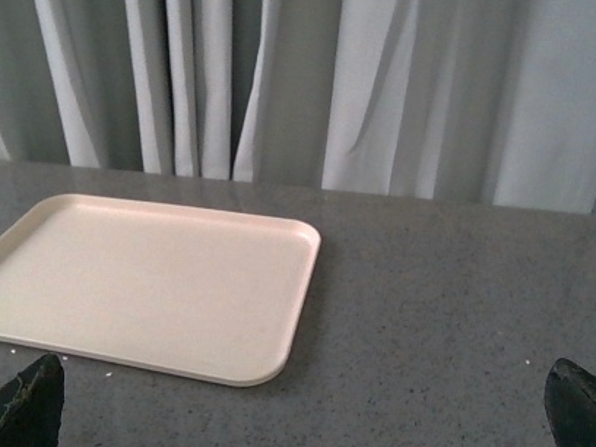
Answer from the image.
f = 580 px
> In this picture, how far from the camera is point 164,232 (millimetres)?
596
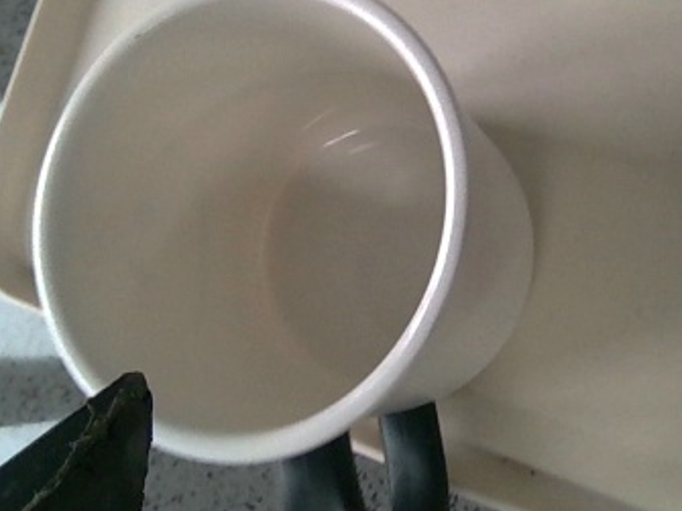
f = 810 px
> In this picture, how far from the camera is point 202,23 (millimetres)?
172
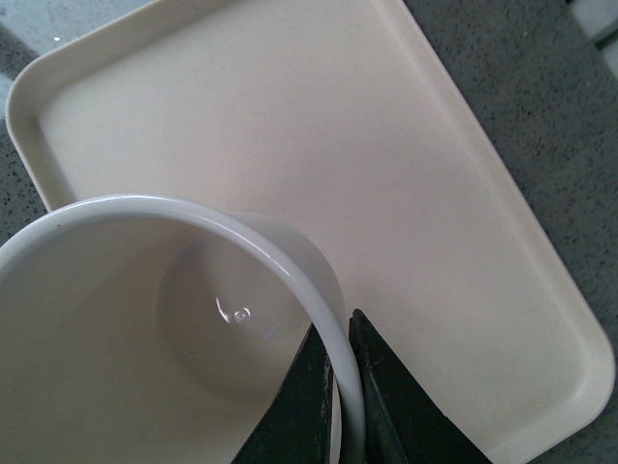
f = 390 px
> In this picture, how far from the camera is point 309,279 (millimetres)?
74
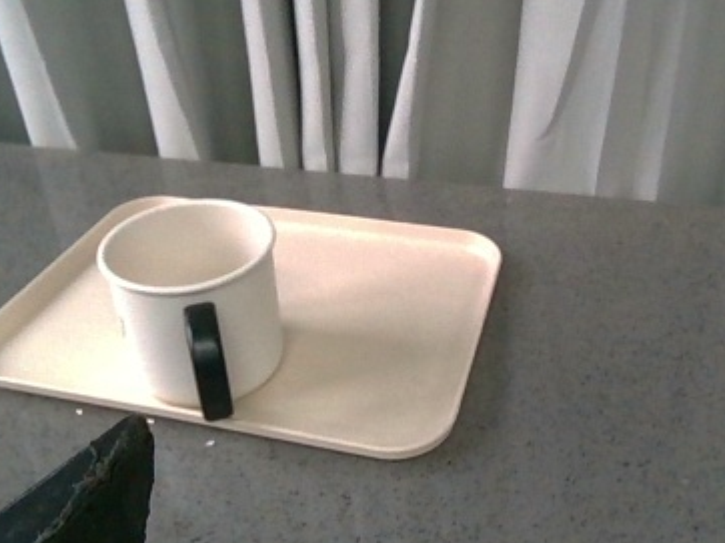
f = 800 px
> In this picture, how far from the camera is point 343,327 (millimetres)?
521
